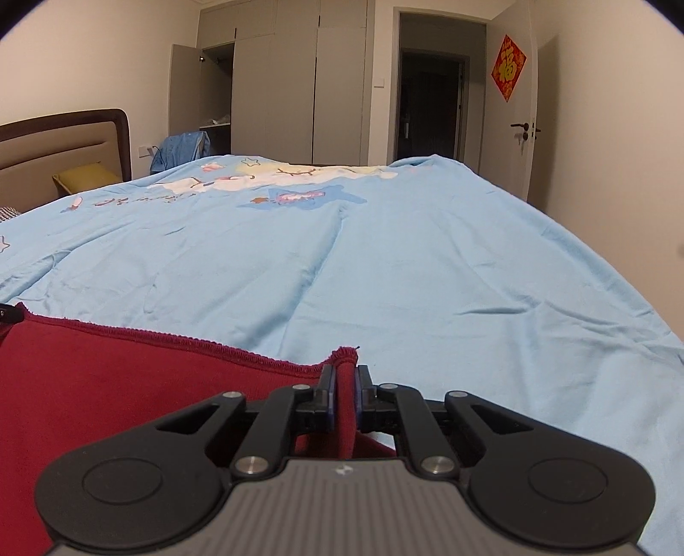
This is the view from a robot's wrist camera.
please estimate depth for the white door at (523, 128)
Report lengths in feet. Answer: Estimated at 5ft.
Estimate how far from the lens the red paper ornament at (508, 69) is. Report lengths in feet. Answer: About 5ft from the camera.
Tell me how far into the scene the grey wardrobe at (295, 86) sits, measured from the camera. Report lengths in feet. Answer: Roughly 7ft from the viewpoint.
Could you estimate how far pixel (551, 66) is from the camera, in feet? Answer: It's about 5ft away.
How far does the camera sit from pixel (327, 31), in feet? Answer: Pixel (327, 31) sits about 7ft away.
